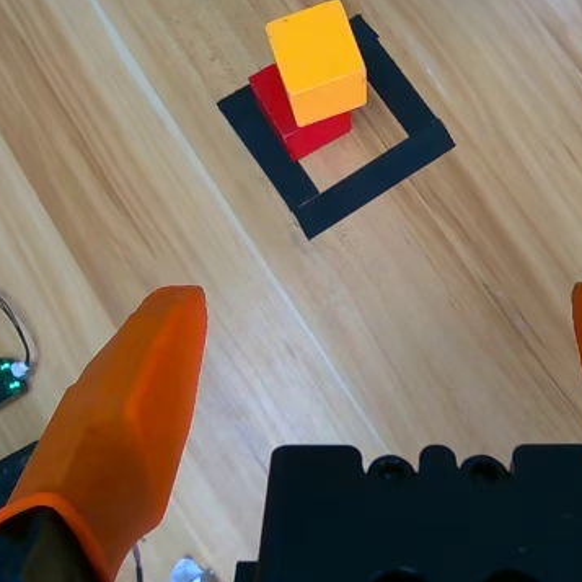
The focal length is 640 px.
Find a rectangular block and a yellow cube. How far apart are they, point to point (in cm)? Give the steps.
Rectangular block: at (305, 139), depth: about 36.0 cm
Yellow cube: at (320, 61), depth: about 29.8 cm
Gap across the image: about 2.7 cm
Depth gap = 36.0 - 29.8 = 6.2 cm
Straight-line distance = sqrt(gap across the image^2 + depth gap^2) = sqrt(2.7^2 + 6.2^2) = 6.8 cm
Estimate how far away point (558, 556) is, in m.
0.069
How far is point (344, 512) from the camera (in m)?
0.074
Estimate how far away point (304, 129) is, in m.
0.349
